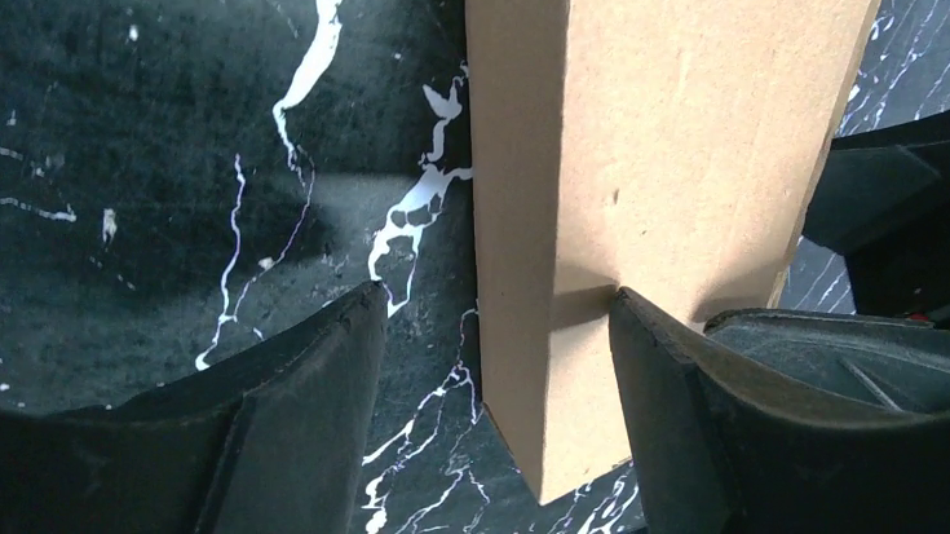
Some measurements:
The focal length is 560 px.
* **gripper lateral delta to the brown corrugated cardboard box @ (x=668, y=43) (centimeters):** 3 to the right
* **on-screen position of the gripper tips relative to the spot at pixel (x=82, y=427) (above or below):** above
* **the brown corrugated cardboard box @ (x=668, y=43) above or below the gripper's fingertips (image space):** above
